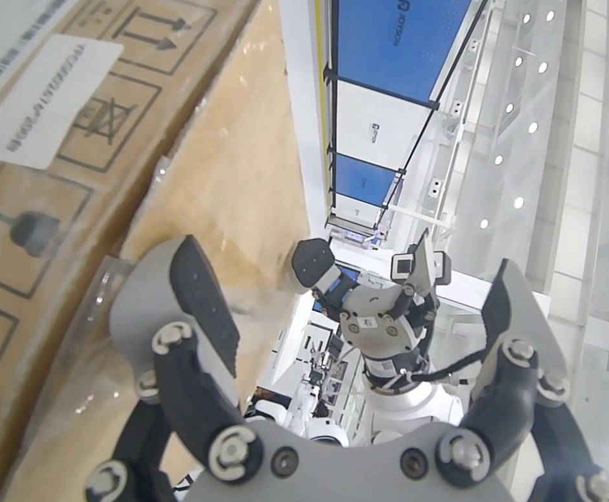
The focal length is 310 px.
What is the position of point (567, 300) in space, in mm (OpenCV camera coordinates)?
(4187, 814, 4305)

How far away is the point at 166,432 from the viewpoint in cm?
8.5

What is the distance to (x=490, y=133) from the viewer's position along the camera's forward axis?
258.01 inches

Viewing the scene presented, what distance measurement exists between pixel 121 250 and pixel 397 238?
7.009 m

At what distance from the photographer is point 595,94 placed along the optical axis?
442.9cm

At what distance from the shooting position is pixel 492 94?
6.520m

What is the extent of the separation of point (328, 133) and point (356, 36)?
1.430 meters

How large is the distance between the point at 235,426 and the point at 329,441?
204.0 cm

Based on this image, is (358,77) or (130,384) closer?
(130,384)

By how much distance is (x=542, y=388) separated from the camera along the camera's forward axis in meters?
0.069

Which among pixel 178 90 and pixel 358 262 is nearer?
pixel 178 90

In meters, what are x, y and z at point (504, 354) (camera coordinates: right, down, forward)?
(0.051, 0.027, 0.072)

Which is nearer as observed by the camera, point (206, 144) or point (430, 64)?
point (206, 144)

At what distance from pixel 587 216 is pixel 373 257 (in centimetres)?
387.0

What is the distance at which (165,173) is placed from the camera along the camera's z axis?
0.096 meters

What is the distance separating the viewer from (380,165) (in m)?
4.046

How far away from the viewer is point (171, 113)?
98mm

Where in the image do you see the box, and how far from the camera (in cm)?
(57, 99), 10.1 cm
